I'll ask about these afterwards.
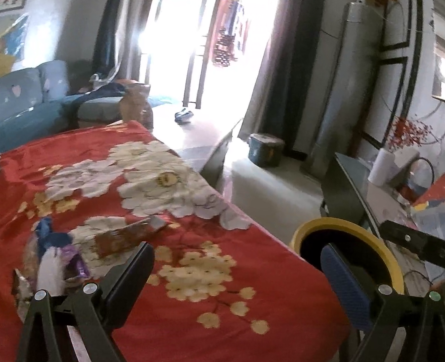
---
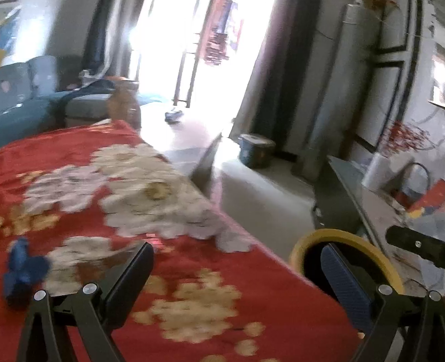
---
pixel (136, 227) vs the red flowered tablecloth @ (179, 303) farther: pixel (136, 227)
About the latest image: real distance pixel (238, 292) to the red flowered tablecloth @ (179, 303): 0.06 meters
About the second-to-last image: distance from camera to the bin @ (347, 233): 0.41 meters
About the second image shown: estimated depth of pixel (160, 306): 0.16 meters
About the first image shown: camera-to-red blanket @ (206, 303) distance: 0.18 meters
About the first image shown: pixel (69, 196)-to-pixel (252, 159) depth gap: 1.67 meters
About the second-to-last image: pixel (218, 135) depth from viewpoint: 1.15 meters
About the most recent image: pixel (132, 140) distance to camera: 0.47 meters
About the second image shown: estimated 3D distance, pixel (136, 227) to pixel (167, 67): 2.55 meters
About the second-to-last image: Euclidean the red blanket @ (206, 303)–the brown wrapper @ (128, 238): 0.12 meters
